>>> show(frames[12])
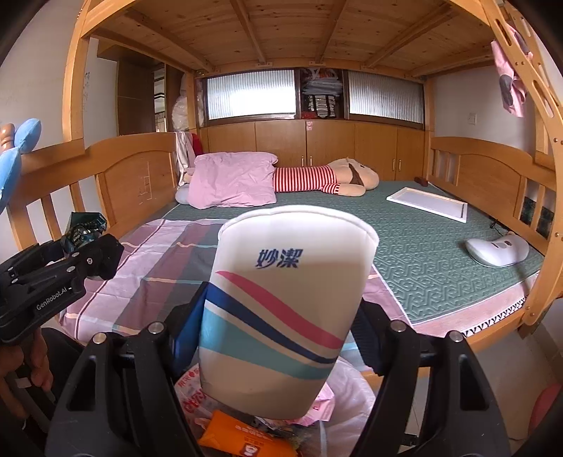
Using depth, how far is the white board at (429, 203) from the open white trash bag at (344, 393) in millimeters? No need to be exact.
Approx. 1183 mm.
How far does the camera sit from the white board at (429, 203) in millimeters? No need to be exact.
Approx. 1034 mm.
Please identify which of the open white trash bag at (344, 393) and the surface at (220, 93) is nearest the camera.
The open white trash bag at (344, 393).
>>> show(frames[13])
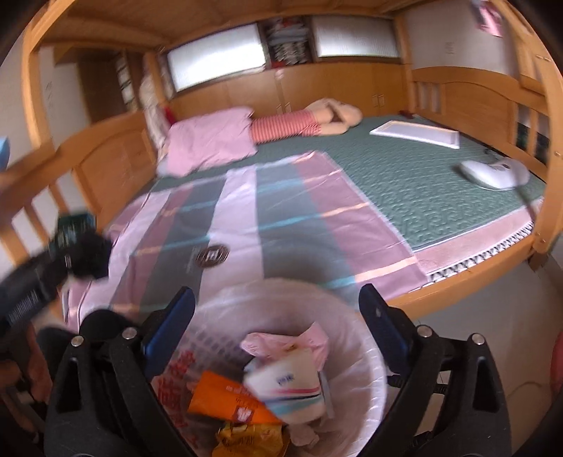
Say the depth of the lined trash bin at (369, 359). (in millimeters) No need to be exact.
Approx. 162 mm.
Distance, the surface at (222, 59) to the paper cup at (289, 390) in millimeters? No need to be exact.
Approx. 1820 mm.
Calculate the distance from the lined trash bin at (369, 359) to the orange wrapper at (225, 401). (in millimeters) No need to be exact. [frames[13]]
Approx. 178 mm.
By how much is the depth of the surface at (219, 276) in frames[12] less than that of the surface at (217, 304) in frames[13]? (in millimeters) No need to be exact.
197 mm.
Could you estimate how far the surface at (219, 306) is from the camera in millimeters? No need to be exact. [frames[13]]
Approx. 286 mm.
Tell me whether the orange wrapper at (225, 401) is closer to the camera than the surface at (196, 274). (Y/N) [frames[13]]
Y.
